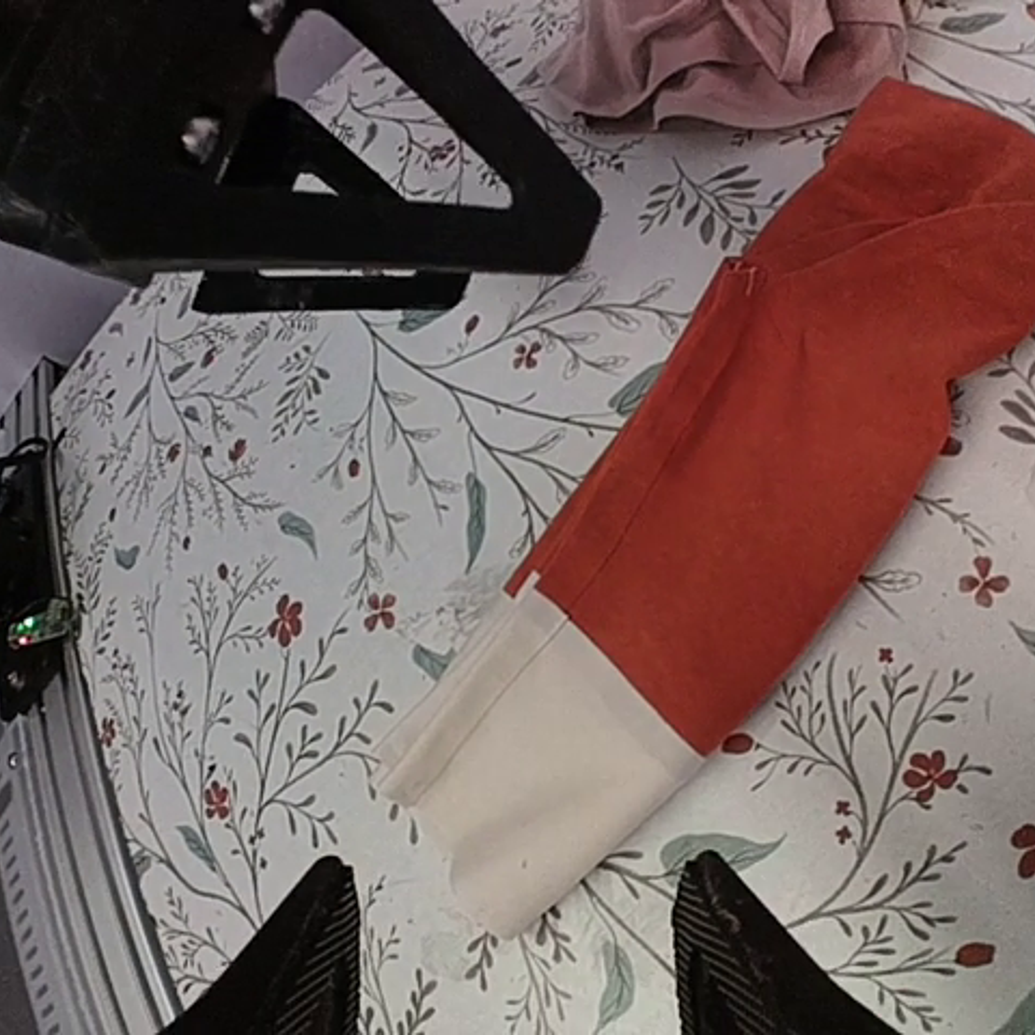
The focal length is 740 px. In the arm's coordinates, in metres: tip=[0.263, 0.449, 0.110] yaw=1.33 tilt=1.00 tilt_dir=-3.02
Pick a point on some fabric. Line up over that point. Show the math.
Fabric: at (783, 443)
Spot straight below the gripper: (696, 864)
Gap right in the image ~ 0.040 m
Gap up in the image ~ 0.100 m
Image right, in the arm's axes = (cos(yaw), sin(yaw)) = (cos(1.33), sin(1.33)) = (0.238, 0.971)
Image up, in the arm's axes = (-sin(yaw), cos(yaw)) = (-0.971, 0.238)
Move = gap right * image right + gap up * image up = 0.040 * (0.238, 0.971) + 0.100 * (-0.971, 0.238) = (-0.088, 0.063) m
Target = tip + move = (0.263, 0.449) + (-0.088, 0.063) = (0.175, 0.512) m
Length of the move = sqrt((-0.088)**2 + 0.063**2) = 0.108 m
Lined up before moving (within 0.02 m)? 0.108 >= 0.02, so no
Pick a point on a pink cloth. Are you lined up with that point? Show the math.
Pink cloth: at (647, 63)
Spot straight below the gripper: (696, 864)
Gap right in the image ~ 0.033 m, after correcting for the viewing angle (in raw pixels, the point is left of the landing spot)
Gap up in the image ~ 0.276 m
Image right, in the arm's axes = (cos(yaw), sin(yaw)) = (cos(1.33), sin(1.33)) = (0.238, 0.971)
Image up, in the arm's axes = (-sin(yaw), cos(yaw)) = (-0.971, 0.238)
Move = gap right * image right + gap up * image up = 0.033 * (0.238, 0.971) + 0.276 * (-0.971, 0.238) = (-0.260, 0.098) m
Target = tip + move = (0.263, 0.449) + (-0.260, 0.098) = (0.003, 0.547) m
Length of the move = sqrt((-0.260)**2 + 0.098**2) = 0.278 m
Lined up (within 0.02 m)? 0.278 >= 0.02, so no
